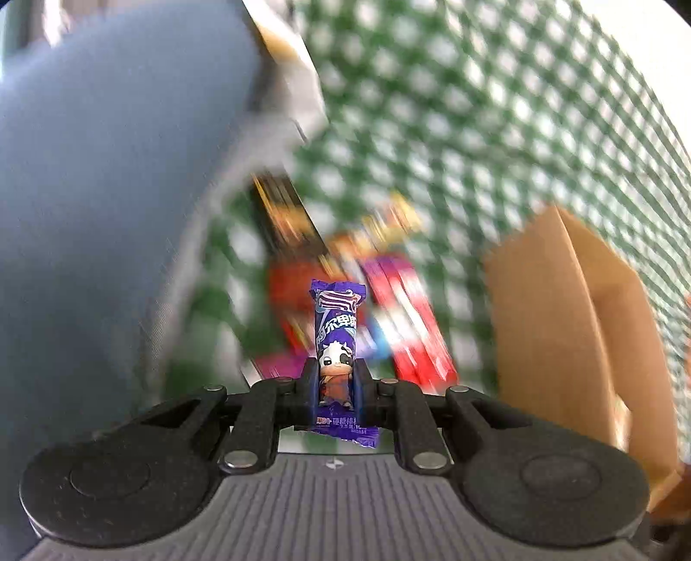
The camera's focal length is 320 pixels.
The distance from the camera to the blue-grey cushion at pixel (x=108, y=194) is 10.9cm.
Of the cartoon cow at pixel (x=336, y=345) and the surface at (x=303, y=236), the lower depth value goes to the cartoon cow at pixel (x=336, y=345).
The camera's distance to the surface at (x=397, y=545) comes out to 3.7cm.
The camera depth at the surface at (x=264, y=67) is 28.1cm.
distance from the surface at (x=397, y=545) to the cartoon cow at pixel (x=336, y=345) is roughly 10.4cm
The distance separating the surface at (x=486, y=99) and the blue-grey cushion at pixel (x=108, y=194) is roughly 48.1cm.
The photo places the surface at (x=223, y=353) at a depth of 19.6cm.
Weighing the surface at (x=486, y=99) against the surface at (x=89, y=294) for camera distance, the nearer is the surface at (x=89, y=294).
